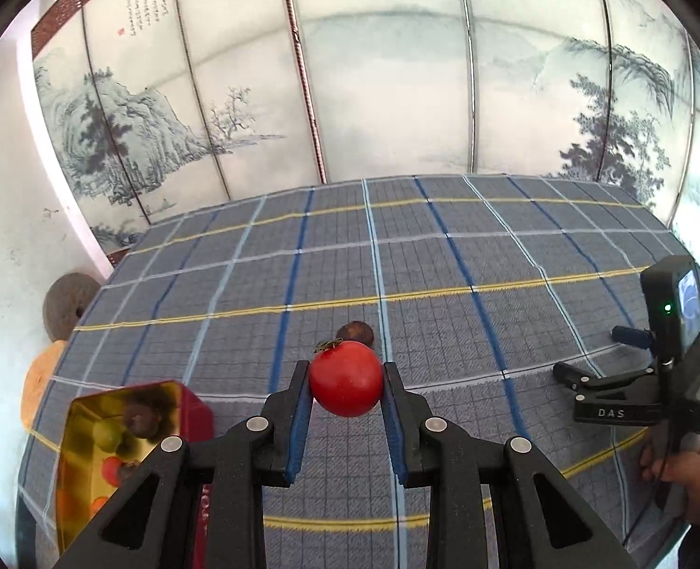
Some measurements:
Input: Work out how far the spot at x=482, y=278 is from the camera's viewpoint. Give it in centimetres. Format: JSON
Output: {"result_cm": 31.3}
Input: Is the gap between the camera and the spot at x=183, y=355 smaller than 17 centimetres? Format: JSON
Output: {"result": false}
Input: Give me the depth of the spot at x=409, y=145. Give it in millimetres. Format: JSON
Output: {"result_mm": 809}
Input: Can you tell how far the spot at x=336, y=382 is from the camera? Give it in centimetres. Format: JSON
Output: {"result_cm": 9.5}
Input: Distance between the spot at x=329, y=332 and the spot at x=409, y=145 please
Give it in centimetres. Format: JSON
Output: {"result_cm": 74.3}
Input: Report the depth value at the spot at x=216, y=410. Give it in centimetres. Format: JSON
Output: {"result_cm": 22.8}
